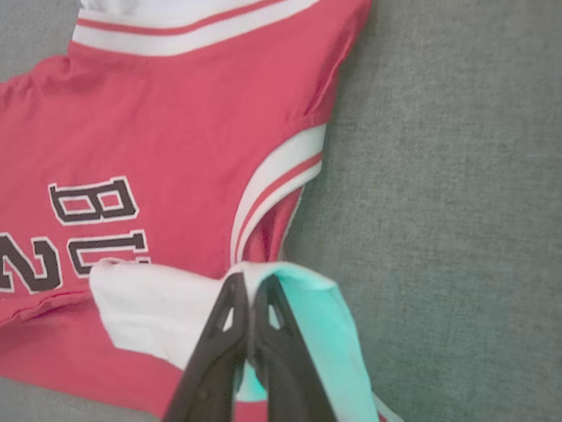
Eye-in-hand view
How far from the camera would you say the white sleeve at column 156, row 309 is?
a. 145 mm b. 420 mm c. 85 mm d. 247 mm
a

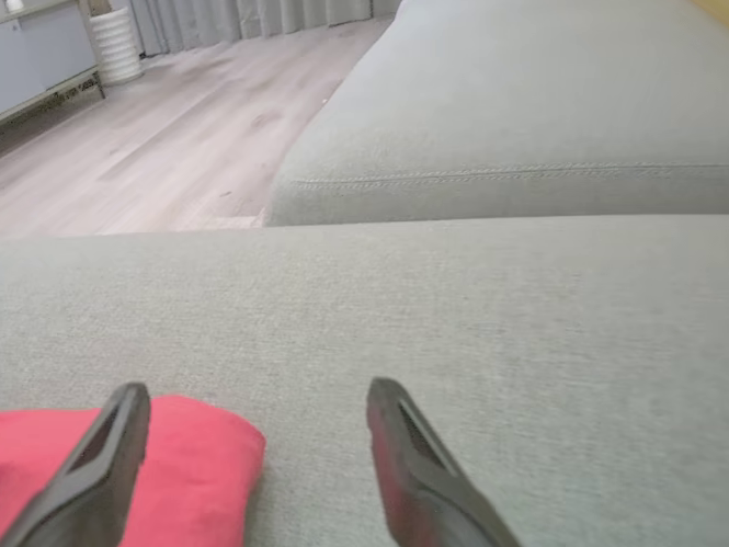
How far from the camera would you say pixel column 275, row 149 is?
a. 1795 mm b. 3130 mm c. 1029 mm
a

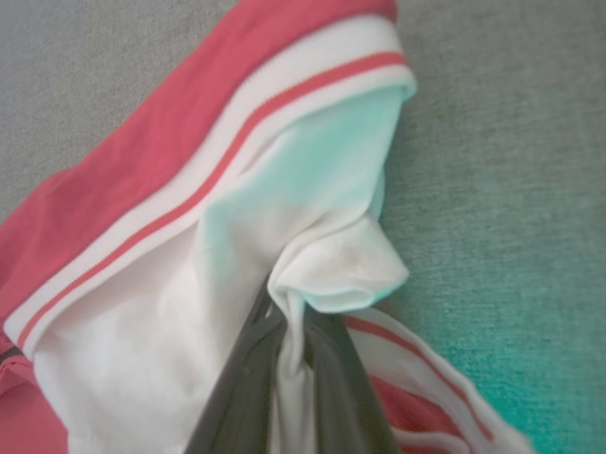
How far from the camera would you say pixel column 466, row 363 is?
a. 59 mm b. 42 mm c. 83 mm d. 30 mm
c

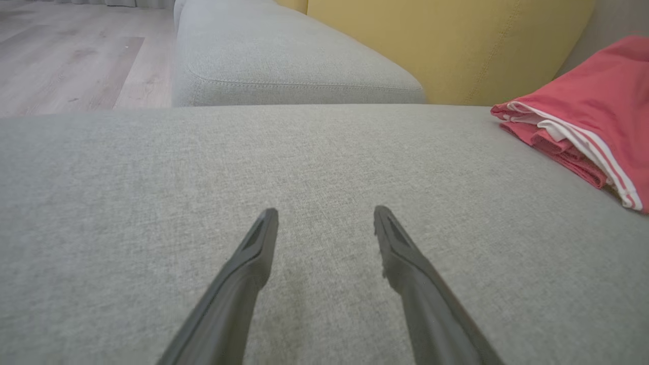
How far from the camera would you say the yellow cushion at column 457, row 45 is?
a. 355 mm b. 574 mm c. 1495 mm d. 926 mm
b

